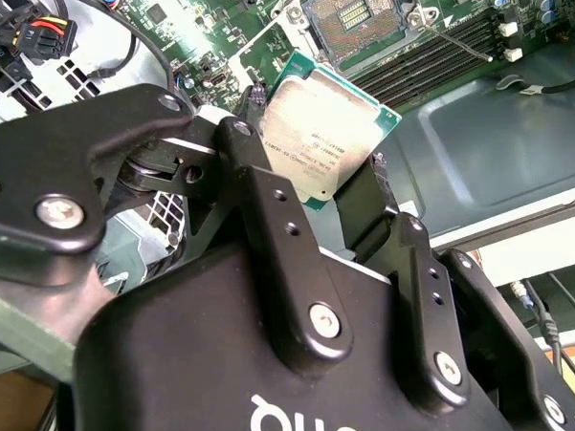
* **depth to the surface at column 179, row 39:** 281mm.
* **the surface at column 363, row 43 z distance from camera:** 279mm.
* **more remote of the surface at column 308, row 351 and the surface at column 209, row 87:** The surface at column 209, row 87.
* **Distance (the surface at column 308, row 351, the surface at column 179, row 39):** 281mm.
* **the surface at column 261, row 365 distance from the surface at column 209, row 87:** 281mm.
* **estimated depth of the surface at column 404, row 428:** 68mm.
